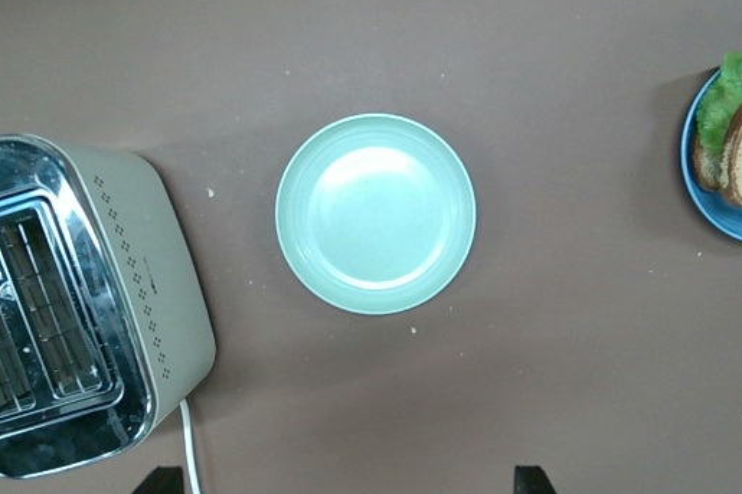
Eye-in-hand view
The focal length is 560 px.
sensor-to-blue plate at 376,195 distance	56.9 cm
the blue plate at 376,195 - width	19.8 cm
